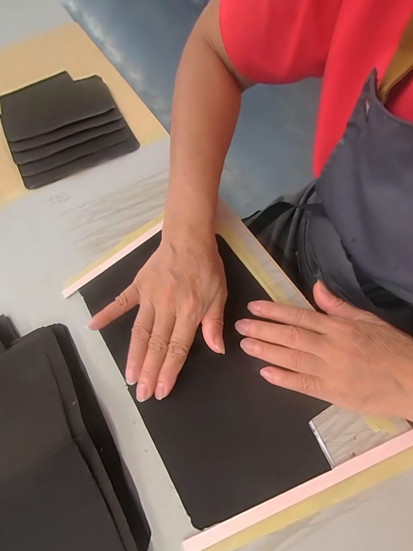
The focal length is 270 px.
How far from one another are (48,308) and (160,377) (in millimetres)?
151

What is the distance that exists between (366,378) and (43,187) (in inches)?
17.02

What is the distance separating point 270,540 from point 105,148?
0.478m

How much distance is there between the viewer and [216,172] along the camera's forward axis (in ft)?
0.971

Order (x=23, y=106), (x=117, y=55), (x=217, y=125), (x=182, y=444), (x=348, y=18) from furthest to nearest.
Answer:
(x=117, y=55), (x=23, y=106), (x=182, y=444), (x=217, y=125), (x=348, y=18)

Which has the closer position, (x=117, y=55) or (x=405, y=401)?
(x=405, y=401)

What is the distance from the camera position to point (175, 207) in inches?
10.99

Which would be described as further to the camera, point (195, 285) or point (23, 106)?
point (23, 106)

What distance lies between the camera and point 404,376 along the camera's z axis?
8.68 inches

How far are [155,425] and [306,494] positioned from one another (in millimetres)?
198

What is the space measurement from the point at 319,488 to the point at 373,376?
102mm

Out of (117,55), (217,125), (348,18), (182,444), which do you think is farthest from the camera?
(117,55)

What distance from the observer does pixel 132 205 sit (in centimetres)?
35.0

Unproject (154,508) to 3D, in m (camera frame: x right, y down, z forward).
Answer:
(-0.044, 0.194, 0.209)

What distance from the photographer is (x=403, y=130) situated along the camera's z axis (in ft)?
0.573

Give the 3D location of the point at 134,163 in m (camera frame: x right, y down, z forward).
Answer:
(-0.104, -0.157, 0.379)

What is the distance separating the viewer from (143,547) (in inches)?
7.72

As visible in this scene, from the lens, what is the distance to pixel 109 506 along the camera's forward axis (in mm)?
198

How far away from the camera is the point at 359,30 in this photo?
0.207m

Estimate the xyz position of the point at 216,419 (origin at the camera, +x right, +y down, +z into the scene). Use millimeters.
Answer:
(11, 196, 354)

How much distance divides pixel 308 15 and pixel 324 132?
0.088m

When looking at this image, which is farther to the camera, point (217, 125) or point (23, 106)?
point (23, 106)

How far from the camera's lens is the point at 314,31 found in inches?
9.24
